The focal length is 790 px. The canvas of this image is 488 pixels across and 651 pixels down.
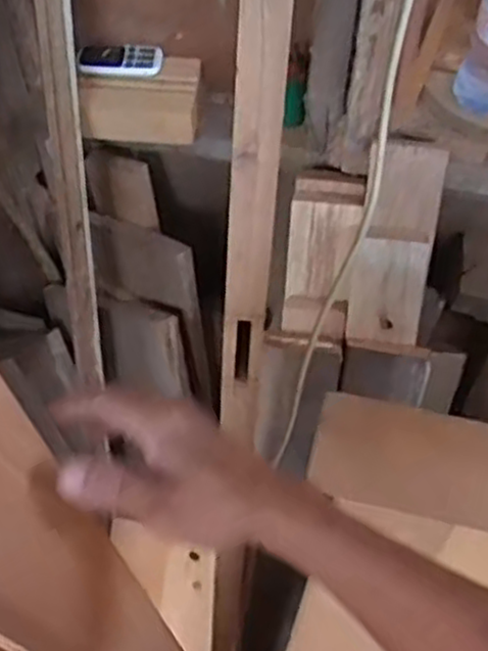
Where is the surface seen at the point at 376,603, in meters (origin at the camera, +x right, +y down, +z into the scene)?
(0.073, 0.154, 0.433)

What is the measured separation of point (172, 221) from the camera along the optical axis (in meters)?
1.231

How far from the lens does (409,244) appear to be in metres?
0.924

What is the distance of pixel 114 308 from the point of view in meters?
1.187

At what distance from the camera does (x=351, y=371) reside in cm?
100.7

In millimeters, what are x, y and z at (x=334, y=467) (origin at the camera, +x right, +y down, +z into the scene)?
(74, 117, 645)

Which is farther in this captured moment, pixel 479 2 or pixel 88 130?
pixel 88 130

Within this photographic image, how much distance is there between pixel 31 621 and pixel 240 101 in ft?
1.260

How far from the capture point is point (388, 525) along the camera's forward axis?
680 millimetres

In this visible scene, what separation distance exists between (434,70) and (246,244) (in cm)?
46.4

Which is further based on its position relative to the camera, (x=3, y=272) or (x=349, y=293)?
(x=3, y=272)

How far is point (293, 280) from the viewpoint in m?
1.029

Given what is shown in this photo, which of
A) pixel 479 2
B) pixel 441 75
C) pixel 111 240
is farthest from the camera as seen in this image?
pixel 111 240

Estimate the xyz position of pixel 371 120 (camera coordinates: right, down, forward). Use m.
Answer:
(0.148, -0.239, 0.920)

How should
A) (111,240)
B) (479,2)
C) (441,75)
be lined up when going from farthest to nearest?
(111,240) > (441,75) > (479,2)

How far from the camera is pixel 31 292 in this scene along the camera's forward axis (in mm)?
1264

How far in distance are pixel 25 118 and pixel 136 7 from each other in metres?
0.224

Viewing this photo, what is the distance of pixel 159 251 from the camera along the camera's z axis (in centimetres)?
113.6

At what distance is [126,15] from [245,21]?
51.2 centimetres

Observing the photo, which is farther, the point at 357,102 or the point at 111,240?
the point at 111,240

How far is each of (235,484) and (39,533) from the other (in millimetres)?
141

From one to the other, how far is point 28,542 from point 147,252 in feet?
2.324

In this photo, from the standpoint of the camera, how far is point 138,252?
1.163 m
